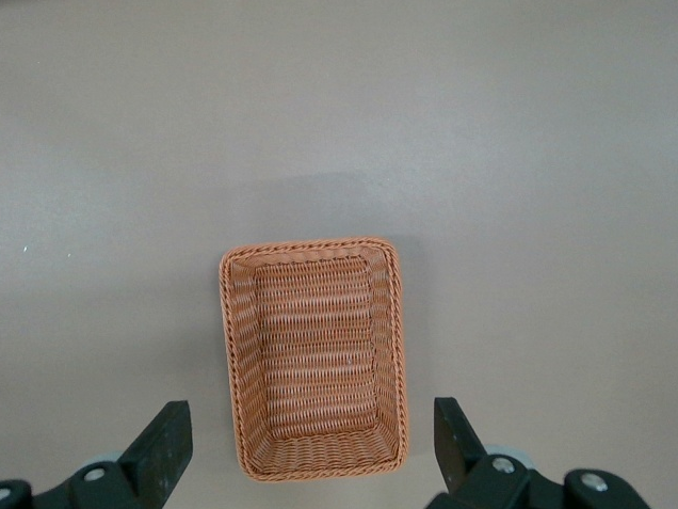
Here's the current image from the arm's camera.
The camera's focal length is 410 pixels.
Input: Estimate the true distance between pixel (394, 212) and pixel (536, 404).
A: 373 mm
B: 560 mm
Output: A
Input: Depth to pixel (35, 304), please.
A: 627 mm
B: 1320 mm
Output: A
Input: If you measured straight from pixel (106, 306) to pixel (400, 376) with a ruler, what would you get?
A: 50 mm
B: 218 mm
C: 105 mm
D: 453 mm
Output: D
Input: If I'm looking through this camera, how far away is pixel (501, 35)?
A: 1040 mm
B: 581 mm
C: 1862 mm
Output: B
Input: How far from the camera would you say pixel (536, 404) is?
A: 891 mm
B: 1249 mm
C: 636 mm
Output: C
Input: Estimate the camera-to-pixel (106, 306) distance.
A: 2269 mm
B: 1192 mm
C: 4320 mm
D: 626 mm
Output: D
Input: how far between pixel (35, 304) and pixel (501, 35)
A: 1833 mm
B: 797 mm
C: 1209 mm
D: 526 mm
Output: B
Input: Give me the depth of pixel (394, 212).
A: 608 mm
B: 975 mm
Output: A
